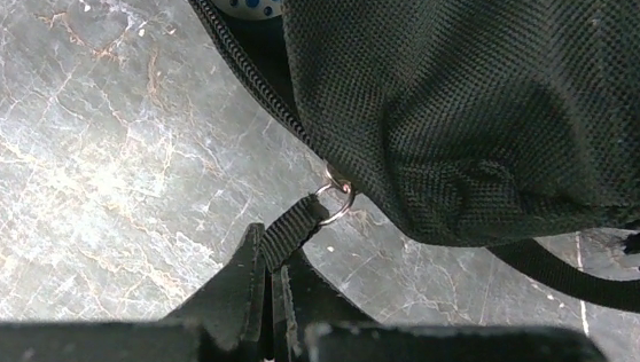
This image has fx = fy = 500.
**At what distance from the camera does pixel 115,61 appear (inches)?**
9.6

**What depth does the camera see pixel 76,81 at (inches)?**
9.5

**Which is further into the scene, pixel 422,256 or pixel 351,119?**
pixel 422,256

